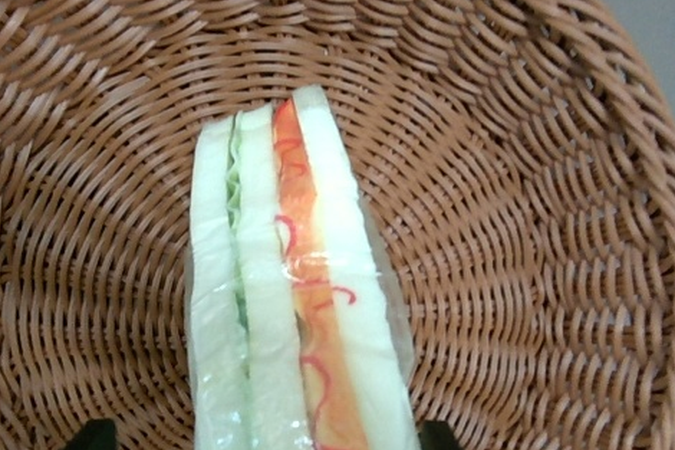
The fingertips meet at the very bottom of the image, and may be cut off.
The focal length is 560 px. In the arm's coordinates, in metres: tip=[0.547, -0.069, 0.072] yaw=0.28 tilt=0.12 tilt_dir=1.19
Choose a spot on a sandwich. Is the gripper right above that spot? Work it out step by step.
Sandwich: pixel (296, 378)
Spot straight below the gripper: (272, 434)
Offset right in the image ≈ 0.006 m
Offset up in the image ≈ 0.027 m
Image right, in the arm's axes = (cos(yaw), sin(yaw)) = (cos(0.28), sin(0.28)) = (0.961, 0.276)
Image up, in the arm's axes = (-sin(yaw), cos(yaw)) = (-0.276, 0.961)
Move = offset right × image right + offset up × image up = 0.006 × (0.961, 0.276) + 0.027 × (-0.276, 0.961) = (-0.002, 0.028) m
Goal = tip + move = (0.547, -0.069) + (-0.002, 0.028) = (0.545, -0.041) m
Length of the move = √((-0.002)² + 0.028²) = 0.028 m
Lined up (within 0.02 m)? 0.028 ≥ 0.02, so no
